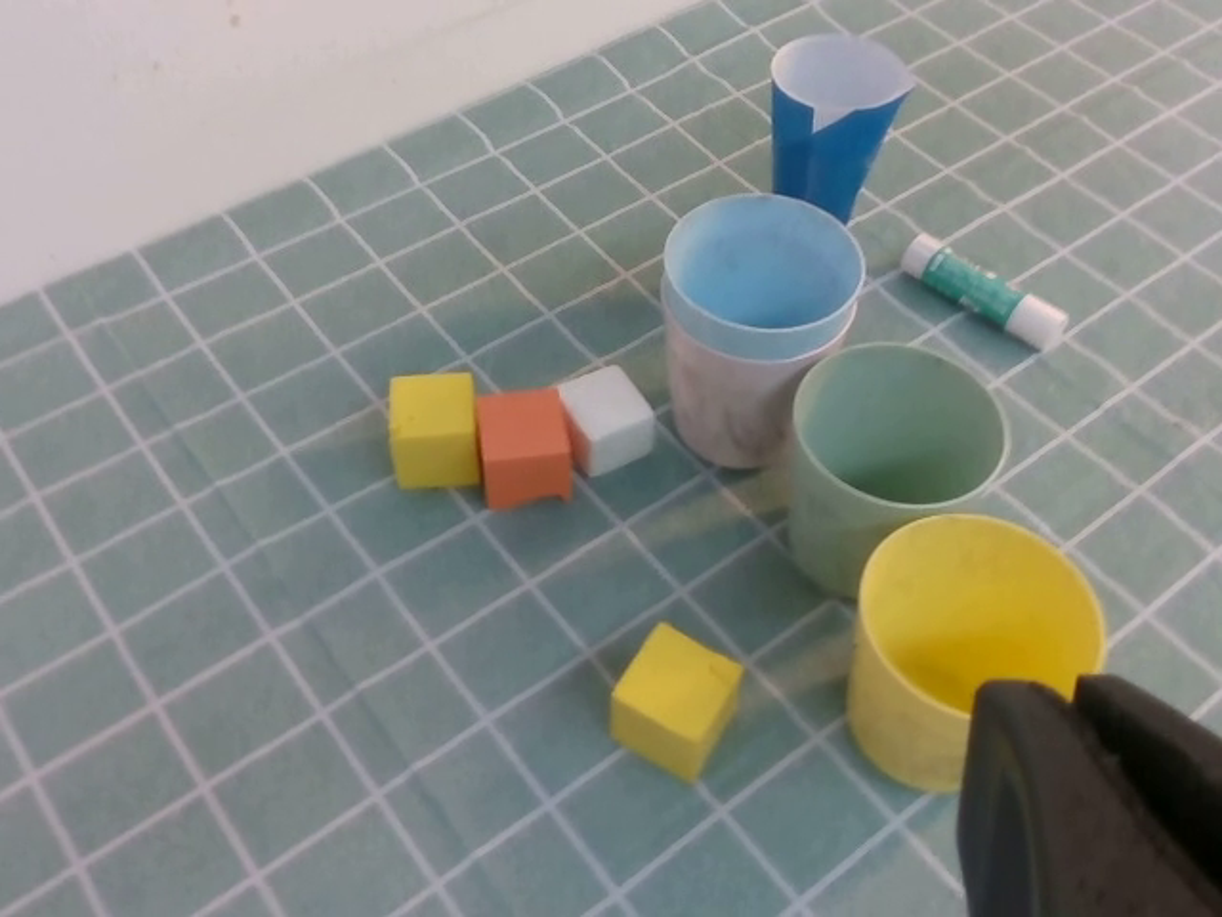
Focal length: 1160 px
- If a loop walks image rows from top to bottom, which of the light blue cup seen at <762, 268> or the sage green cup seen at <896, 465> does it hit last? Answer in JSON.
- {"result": "the sage green cup"}
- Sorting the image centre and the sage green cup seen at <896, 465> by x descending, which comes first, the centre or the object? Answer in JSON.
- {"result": "the object"}
